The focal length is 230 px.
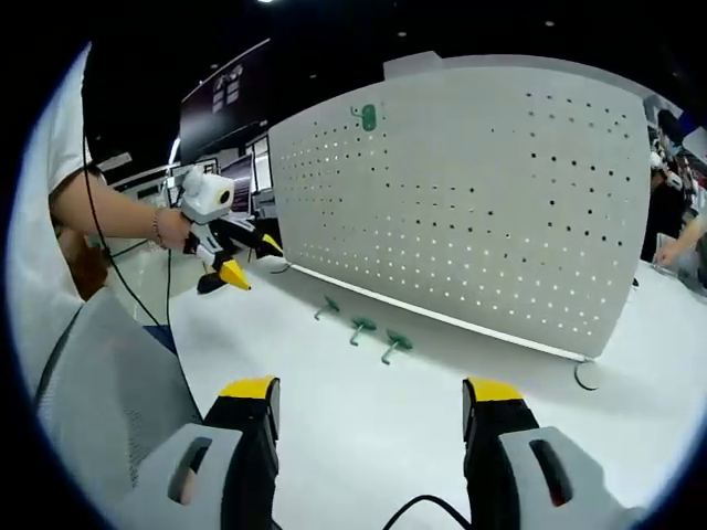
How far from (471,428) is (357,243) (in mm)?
371

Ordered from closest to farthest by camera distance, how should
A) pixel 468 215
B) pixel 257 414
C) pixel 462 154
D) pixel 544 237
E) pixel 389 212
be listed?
pixel 257 414
pixel 544 237
pixel 462 154
pixel 468 215
pixel 389 212

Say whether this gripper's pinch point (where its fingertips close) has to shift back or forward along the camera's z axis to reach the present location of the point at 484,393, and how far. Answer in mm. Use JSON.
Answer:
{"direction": "back", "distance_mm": 47}

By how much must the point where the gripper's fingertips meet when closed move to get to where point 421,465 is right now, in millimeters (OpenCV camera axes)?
(38, 121, 26)

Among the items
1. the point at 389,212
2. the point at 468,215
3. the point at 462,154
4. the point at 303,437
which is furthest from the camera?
the point at 389,212

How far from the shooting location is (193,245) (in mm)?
281

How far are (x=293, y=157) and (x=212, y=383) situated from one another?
45.1 centimetres

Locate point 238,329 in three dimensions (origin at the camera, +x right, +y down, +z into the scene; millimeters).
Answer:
(-227, 103, 359)

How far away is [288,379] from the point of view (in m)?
0.26

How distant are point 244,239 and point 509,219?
0.39 m

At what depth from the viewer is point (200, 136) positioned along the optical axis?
0.65 meters

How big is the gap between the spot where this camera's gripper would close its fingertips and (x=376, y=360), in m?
0.17

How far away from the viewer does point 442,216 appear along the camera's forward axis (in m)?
0.30

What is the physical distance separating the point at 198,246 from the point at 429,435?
0.36 meters

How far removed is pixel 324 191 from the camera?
1.390 feet

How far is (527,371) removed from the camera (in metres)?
0.23

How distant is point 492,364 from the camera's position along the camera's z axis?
25.7 cm

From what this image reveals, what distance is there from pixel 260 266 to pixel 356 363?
0.48 meters

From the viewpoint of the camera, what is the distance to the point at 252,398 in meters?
0.08

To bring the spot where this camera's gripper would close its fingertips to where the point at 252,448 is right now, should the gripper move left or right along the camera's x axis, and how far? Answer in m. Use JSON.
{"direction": "left", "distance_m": 0.049}

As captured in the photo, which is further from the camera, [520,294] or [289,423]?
[520,294]

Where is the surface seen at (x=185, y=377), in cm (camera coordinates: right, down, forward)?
(-27.6, 16.1, 24.7)

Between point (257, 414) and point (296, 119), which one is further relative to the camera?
point (296, 119)

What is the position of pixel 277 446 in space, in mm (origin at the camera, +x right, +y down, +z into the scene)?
(-90, 177, 174)

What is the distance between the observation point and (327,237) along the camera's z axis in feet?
1.53

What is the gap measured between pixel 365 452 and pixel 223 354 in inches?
10.13

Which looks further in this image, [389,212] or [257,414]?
[389,212]
